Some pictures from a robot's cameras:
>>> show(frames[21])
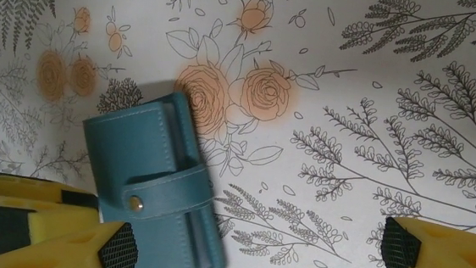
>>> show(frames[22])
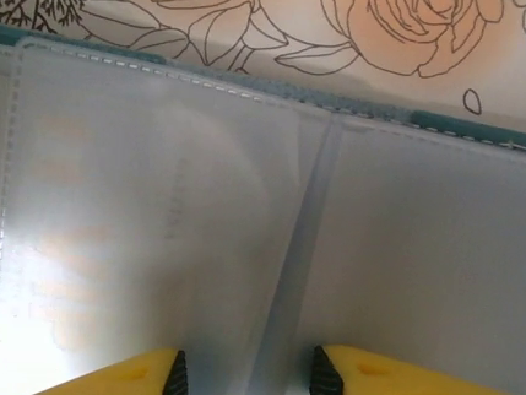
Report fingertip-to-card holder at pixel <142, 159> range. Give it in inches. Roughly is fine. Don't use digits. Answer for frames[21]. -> Four inches
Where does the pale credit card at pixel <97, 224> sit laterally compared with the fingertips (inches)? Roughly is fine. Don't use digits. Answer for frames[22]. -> One inch left
